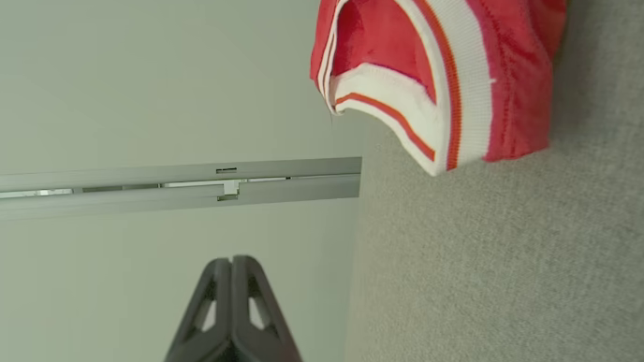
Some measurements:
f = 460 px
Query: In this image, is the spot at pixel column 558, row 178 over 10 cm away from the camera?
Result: Yes.
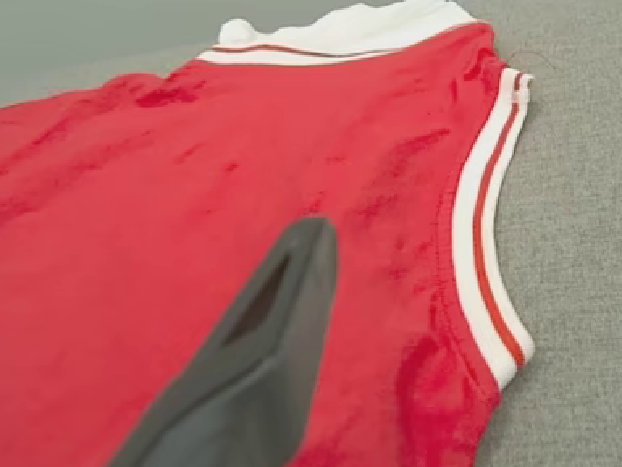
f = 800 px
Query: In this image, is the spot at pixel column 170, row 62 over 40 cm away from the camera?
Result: Yes.
